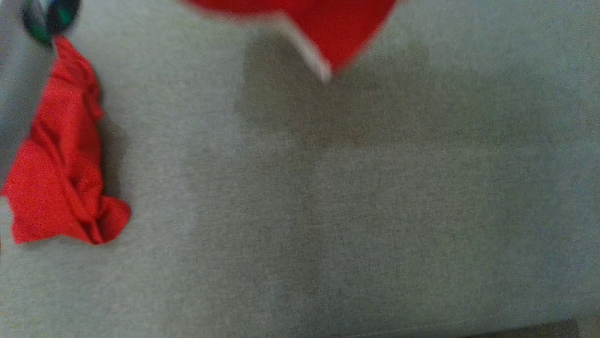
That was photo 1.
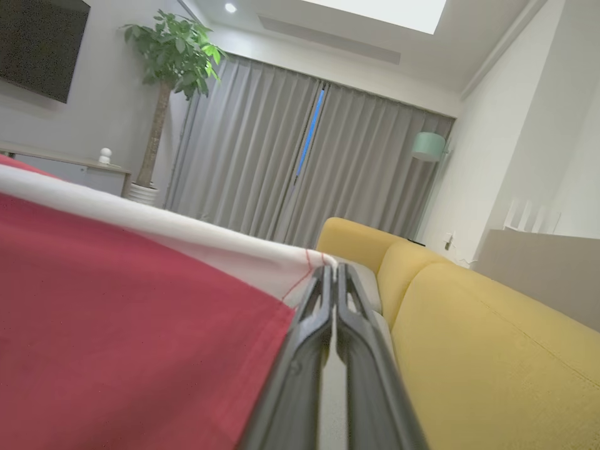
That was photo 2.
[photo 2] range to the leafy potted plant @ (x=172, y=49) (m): 2.8
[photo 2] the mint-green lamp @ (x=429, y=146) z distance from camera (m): 2.7
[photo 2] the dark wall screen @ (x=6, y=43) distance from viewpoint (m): 1.9
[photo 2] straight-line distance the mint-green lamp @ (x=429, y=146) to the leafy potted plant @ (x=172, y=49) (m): 2.4
